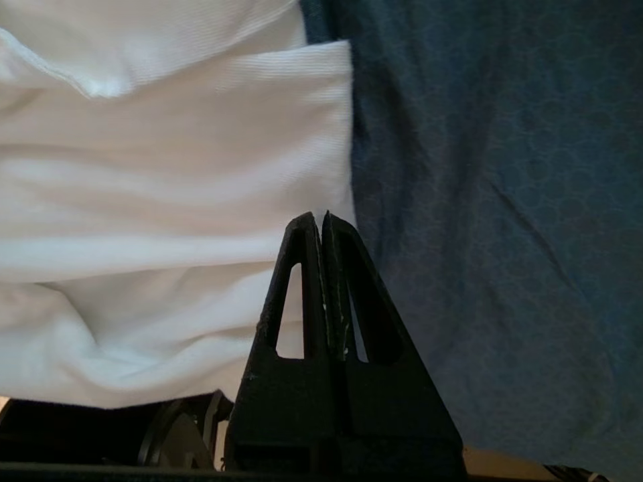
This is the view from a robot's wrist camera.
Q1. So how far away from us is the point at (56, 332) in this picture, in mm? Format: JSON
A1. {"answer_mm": 158}

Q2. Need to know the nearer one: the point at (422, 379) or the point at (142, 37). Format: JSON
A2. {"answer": "point at (422, 379)"}

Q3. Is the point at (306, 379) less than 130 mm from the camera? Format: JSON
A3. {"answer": true}

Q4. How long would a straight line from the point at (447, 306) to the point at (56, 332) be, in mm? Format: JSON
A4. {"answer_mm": 158}

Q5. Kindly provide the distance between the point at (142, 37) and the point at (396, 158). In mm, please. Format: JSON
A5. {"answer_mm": 92}

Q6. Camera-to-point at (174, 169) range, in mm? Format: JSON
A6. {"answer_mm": 130}

